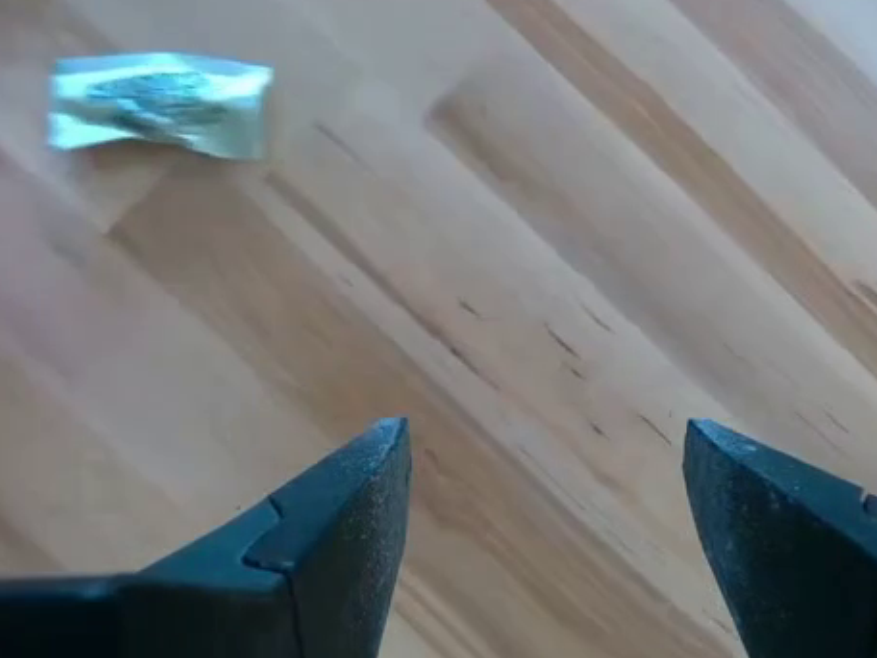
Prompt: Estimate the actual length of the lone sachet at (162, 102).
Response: 61 mm

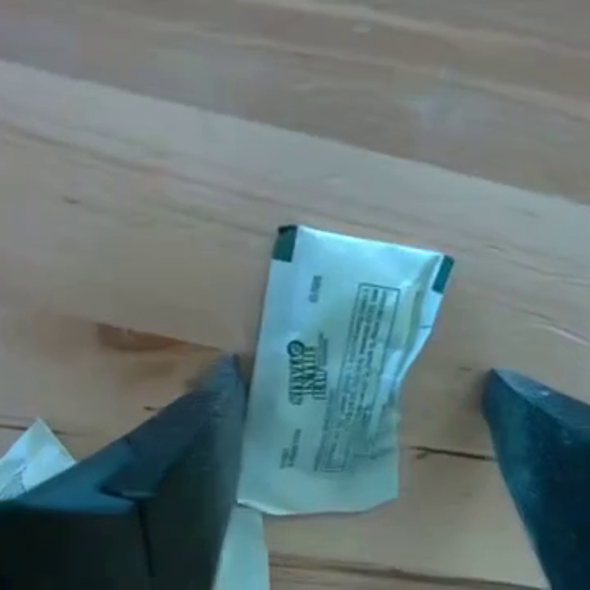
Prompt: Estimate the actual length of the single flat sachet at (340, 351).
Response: 55 mm

